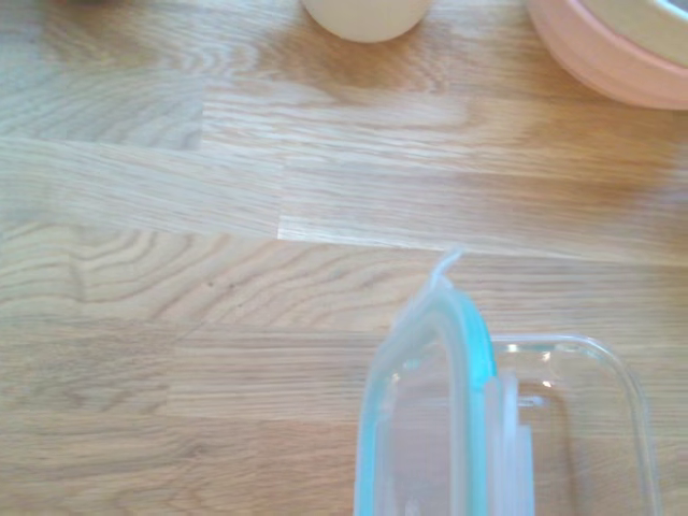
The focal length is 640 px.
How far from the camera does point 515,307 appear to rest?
37.3cm

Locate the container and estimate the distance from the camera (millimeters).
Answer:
(613, 431), 359 millimeters

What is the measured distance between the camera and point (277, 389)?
350 millimetres

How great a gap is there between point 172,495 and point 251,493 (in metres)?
0.040

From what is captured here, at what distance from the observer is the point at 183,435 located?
0.340 meters

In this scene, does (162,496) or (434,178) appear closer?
(162,496)

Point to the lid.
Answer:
(430, 420)

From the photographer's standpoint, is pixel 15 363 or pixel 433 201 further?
pixel 433 201

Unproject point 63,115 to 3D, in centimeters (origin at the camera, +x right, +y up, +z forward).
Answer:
(-17.0, 8.6, 38.1)

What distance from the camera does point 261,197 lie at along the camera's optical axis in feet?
1.241

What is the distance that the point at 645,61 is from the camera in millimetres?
332

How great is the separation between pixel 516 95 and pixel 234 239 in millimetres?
199

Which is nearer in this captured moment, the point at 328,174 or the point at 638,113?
the point at 328,174

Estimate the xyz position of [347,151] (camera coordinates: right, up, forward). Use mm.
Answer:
(-3, 68, 391)

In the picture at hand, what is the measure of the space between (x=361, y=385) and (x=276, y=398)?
4.7 centimetres

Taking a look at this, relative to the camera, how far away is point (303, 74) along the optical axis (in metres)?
0.402

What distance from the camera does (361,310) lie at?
365mm

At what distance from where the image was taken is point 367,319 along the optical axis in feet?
1.195

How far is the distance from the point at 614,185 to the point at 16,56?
0.370 meters
